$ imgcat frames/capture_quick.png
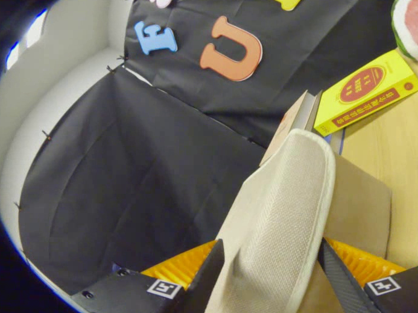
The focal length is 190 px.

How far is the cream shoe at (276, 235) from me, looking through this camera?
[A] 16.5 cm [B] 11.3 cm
[B] 11.3 cm
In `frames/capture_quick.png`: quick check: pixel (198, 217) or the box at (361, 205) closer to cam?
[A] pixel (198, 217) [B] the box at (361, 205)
[B] the box at (361, 205)
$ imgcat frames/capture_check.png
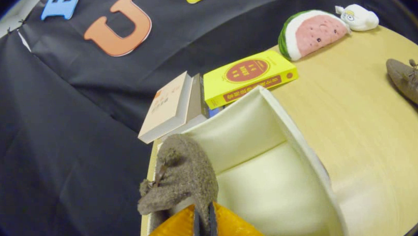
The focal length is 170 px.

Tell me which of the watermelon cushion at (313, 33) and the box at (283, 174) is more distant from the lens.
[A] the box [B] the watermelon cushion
[B] the watermelon cushion
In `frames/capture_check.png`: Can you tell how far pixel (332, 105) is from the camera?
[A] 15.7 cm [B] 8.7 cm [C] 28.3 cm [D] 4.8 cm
[C] 28.3 cm
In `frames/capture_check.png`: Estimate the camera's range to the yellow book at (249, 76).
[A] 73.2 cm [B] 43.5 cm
[B] 43.5 cm
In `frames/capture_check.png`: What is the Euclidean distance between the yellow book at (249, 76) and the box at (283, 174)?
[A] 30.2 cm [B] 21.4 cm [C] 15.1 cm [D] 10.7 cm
[A] 30.2 cm
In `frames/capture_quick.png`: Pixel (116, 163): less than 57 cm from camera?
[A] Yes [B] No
[B] No
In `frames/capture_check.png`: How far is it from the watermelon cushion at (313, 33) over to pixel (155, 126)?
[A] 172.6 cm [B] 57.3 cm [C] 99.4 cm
[B] 57.3 cm
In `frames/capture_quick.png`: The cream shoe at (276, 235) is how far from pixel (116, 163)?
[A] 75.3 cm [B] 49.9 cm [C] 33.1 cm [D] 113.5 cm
[D] 113.5 cm
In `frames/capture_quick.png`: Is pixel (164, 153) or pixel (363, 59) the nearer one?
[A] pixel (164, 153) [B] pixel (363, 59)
[B] pixel (363, 59)
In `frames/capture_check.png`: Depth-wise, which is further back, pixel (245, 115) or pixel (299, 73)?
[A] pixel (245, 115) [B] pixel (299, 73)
[B] pixel (299, 73)
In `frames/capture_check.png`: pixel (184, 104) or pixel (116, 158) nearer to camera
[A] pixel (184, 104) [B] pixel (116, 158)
[A] pixel (184, 104)
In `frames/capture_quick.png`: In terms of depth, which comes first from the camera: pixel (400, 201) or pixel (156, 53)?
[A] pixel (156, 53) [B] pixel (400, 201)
[B] pixel (400, 201)
